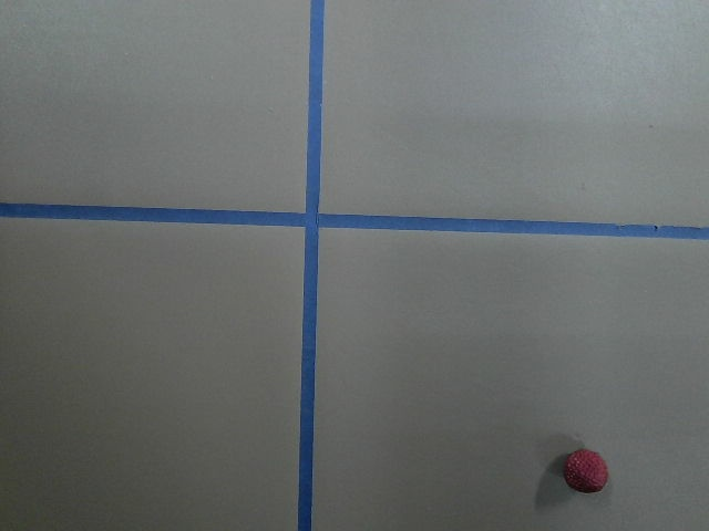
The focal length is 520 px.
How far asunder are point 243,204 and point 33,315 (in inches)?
6.48

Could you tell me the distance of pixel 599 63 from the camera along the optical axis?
39.2 cm

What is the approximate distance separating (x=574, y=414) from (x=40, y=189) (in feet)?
1.384

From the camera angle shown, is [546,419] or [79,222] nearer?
[79,222]

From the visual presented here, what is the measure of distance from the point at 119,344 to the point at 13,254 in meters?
0.095

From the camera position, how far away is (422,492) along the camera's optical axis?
1.251 feet

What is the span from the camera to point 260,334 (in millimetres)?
371

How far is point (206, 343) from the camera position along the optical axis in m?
0.368

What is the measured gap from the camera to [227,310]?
14.54 inches

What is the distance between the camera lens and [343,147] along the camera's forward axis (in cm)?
37.6

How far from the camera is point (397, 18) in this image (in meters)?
0.379

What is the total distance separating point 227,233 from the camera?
369mm

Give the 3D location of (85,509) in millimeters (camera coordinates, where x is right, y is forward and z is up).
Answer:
(-190, 362, -170)

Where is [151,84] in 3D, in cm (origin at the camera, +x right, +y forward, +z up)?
(-14.4, 36.5, 13.1)

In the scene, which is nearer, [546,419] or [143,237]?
[143,237]

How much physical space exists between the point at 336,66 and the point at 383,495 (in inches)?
12.44

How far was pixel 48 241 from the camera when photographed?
14.15 inches

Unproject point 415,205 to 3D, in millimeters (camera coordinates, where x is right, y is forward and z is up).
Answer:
(45, 380, 47)

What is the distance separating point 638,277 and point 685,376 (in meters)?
0.087

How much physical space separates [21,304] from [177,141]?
0.517 feet
